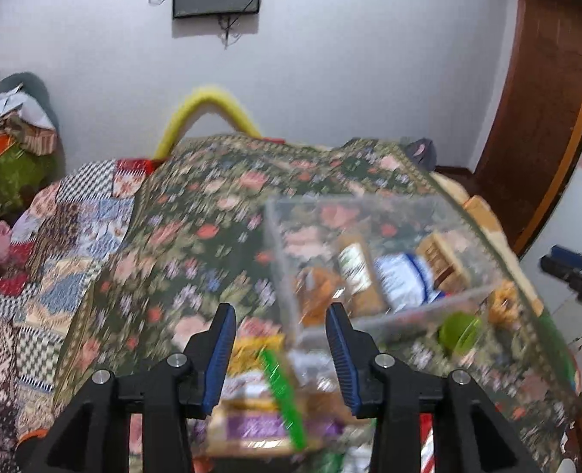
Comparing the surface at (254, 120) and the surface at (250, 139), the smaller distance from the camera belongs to the surface at (250, 139).
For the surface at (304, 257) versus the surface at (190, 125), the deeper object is the surface at (190, 125).
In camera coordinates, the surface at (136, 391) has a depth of 0.061 meters.
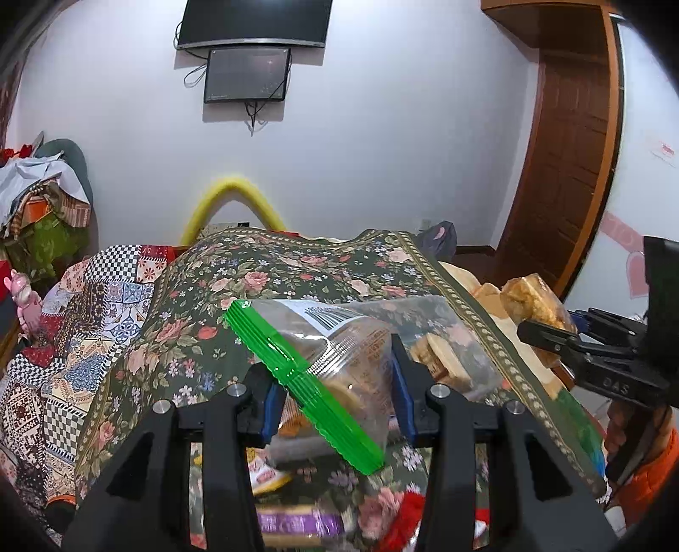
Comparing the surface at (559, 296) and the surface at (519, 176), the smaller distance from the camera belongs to the surface at (559, 296).
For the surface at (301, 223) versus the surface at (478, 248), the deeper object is the surface at (478, 248).
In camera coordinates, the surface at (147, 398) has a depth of 0.227 meters.
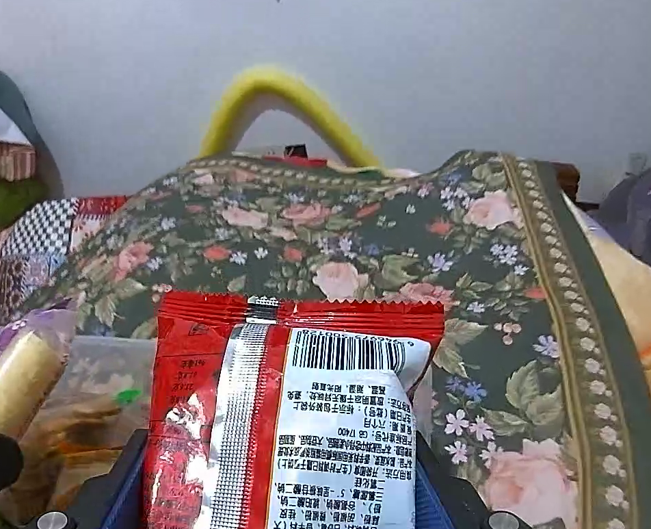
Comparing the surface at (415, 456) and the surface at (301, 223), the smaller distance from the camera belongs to the surface at (415, 456).
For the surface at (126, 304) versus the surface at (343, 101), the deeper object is the surface at (343, 101).
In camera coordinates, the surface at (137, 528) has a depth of 0.074 meters.
